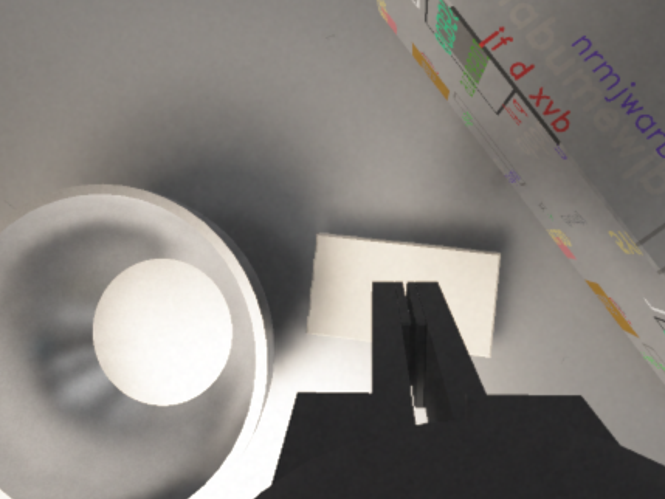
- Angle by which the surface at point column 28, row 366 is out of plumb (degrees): 34
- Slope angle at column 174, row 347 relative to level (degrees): 0
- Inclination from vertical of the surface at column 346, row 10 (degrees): 90
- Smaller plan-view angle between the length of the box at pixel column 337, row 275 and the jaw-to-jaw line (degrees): 6
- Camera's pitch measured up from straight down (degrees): 9
